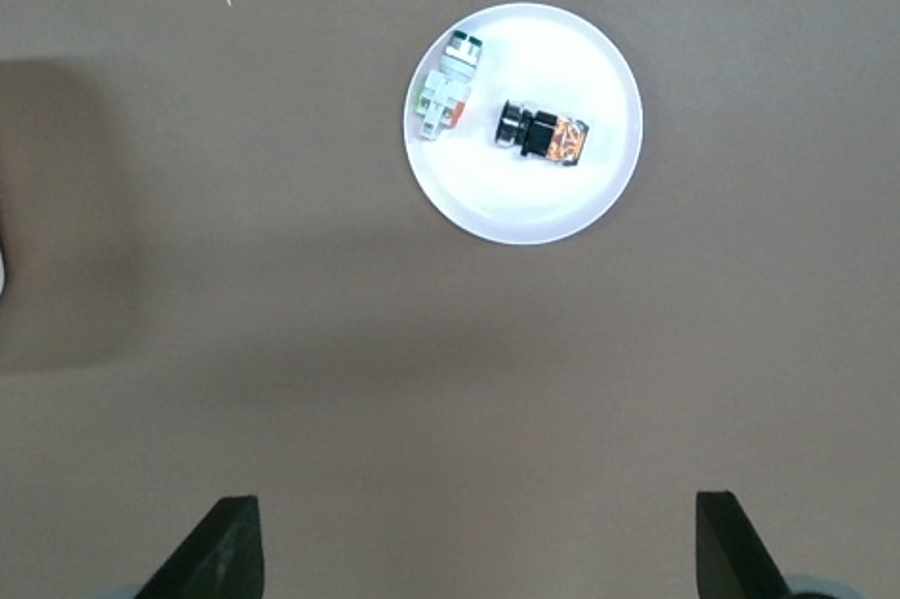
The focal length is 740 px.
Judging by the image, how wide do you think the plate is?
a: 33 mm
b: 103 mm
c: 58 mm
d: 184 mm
d
